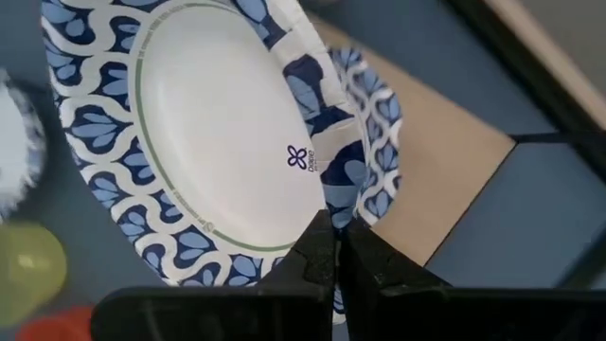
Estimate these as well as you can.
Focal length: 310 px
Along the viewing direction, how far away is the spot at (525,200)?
12.2 inches or so.
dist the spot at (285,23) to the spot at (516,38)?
11.5 inches
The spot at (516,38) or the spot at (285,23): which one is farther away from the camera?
The spot at (516,38) sits farther back.
